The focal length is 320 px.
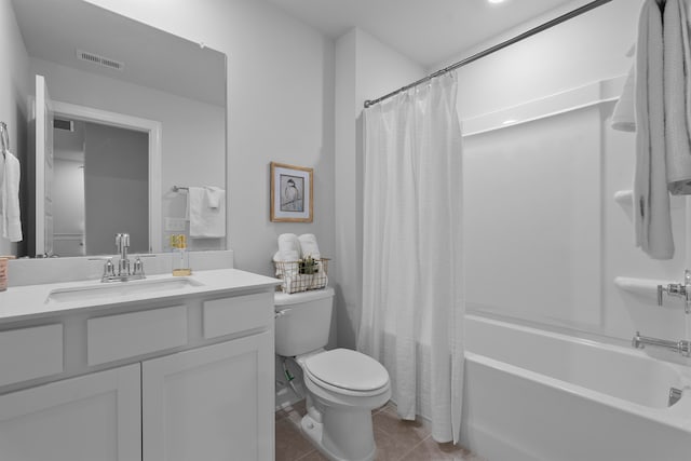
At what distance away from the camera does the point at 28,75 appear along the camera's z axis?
129cm

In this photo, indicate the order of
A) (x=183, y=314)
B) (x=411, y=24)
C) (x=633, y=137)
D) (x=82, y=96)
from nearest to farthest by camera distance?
(x=183, y=314) → (x=82, y=96) → (x=633, y=137) → (x=411, y=24)

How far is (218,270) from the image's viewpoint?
5.62 ft

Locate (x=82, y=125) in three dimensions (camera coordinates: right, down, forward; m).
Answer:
(-1.16, -0.46, 1.41)

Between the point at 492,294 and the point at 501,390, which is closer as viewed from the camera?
the point at 501,390

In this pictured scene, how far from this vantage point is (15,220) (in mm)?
1206

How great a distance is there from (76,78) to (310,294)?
1.49m

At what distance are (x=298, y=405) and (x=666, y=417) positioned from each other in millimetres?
1752

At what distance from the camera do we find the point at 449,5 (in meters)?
2.00

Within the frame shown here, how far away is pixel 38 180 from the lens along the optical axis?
132cm

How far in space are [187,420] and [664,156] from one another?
5.46ft

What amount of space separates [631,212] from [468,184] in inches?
39.3

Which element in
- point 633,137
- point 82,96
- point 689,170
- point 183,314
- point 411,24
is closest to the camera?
point 689,170

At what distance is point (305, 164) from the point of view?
218 cm

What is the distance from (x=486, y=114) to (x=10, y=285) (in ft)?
9.26

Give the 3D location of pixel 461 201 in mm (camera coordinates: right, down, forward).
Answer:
(611, -154, 1679)

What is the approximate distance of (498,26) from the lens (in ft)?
7.26

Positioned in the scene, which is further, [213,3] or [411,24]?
[411,24]

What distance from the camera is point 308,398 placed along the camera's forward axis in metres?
1.88

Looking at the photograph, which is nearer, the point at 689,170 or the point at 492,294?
the point at 689,170

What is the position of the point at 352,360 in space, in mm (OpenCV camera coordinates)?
(37, 689, 1694)

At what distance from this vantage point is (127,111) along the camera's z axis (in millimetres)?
1519

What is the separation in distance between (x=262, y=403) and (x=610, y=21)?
2712 millimetres
